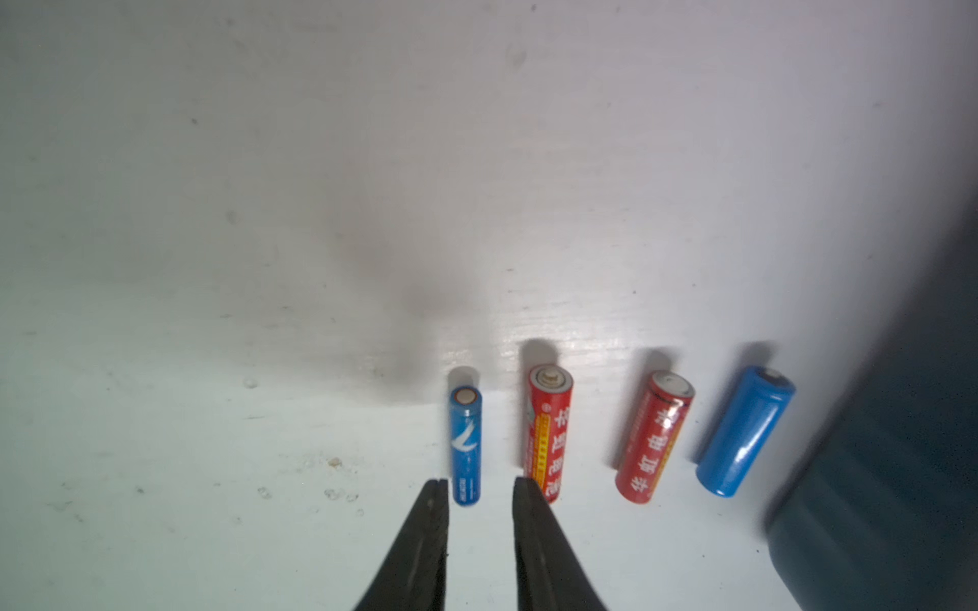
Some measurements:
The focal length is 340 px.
fingertips to the thin blue battery at (465, 446):
0.6 in
